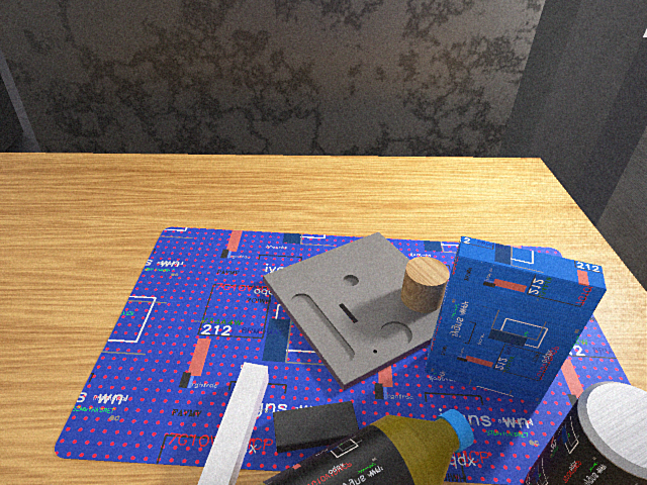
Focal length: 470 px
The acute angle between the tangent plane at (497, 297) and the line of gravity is 0°.
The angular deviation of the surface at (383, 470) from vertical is 75°.
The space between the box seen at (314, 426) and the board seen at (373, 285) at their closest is 1.8 cm.
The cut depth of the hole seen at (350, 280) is 0.5 cm.
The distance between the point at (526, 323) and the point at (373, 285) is 18.9 cm.
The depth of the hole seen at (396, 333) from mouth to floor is 0.3 cm.
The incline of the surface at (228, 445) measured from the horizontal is 0°.
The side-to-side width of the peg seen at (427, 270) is 4.6 cm.
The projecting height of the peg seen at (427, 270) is 4.1 cm.
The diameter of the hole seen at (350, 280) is 1.9 cm.
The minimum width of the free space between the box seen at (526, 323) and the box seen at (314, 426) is 8.3 cm.
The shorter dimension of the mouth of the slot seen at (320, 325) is 2.3 cm.
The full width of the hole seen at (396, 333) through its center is 3.3 cm.
